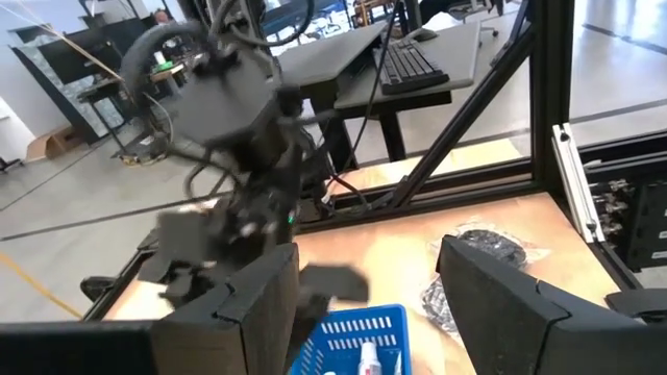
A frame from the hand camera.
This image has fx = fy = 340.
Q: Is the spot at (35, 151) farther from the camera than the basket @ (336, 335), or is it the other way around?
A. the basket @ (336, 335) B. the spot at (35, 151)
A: B
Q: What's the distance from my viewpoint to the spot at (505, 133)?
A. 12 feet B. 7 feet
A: B
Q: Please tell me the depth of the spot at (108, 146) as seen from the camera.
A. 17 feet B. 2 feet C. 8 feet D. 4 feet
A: A
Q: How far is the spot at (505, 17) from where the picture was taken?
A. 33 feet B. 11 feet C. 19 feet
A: B
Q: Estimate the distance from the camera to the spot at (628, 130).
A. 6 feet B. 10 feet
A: A
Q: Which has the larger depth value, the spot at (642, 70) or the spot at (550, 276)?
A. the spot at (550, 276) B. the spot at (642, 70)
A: B
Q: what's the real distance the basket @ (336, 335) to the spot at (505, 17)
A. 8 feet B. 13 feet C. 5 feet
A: B
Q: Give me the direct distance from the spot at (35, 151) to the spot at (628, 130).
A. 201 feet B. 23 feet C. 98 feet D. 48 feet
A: B
